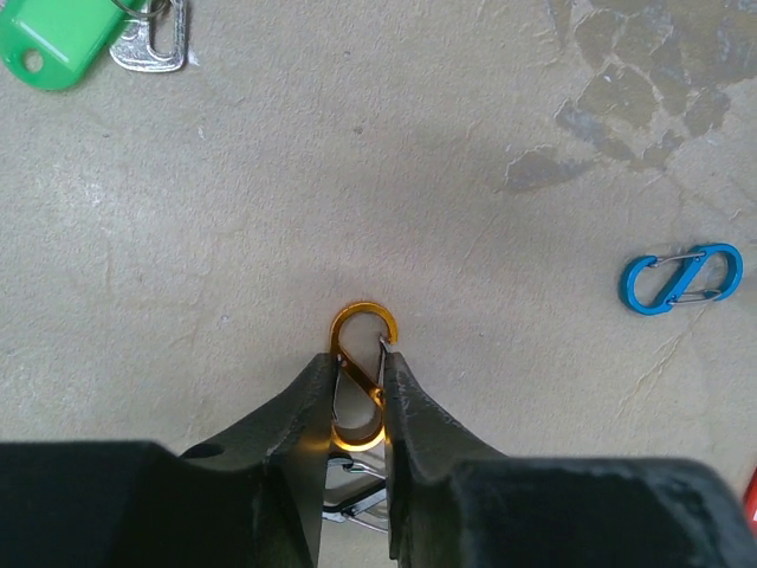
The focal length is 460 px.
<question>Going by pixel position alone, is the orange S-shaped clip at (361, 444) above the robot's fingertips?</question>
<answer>No</answer>
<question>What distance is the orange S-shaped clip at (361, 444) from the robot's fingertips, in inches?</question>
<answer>1.2</answer>
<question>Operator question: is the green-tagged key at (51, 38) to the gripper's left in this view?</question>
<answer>Yes</answer>
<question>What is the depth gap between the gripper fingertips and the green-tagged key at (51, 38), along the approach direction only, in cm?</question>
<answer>4.8</answer>
